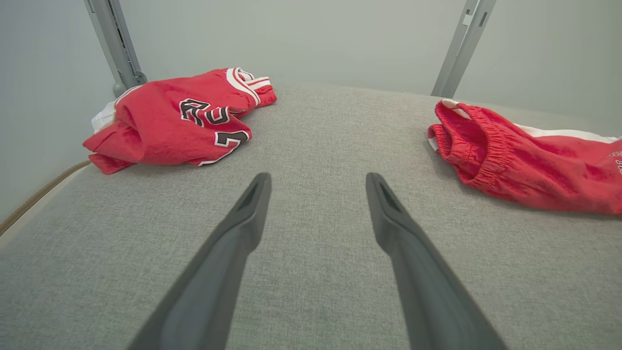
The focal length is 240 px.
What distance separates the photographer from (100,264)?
17.5cm

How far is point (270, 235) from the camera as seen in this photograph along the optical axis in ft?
0.648

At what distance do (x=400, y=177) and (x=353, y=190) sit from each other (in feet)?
0.188

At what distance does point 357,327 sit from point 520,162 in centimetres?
20.8

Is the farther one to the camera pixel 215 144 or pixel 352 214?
pixel 215 144

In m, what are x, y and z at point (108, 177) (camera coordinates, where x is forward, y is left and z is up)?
(0.242, 0.212, -0.011)

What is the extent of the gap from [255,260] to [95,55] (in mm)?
753

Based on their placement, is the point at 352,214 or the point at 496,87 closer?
the point at 352,214

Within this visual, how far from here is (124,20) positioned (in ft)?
2.264

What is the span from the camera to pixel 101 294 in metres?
0.161

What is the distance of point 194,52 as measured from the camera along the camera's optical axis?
2.425 feet

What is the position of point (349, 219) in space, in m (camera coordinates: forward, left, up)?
(0.212, -0.035, -0.047)

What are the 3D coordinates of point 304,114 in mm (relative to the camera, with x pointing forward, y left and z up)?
(343, 8, 76)

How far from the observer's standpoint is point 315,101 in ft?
1.265

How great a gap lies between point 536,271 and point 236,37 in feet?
2.655

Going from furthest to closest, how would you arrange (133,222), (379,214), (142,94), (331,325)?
1. (142,94)
2. (133,222)
3. (331,325)
4. (379,214)

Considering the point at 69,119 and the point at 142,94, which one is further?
the point at 69,119

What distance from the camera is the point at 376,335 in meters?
0.156

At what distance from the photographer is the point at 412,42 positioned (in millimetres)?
670

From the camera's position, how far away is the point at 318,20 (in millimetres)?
657

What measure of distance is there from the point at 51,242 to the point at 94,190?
60 mm

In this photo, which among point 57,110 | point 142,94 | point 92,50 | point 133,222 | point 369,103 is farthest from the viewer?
point 92,50

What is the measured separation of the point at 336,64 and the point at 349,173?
1.880 ft
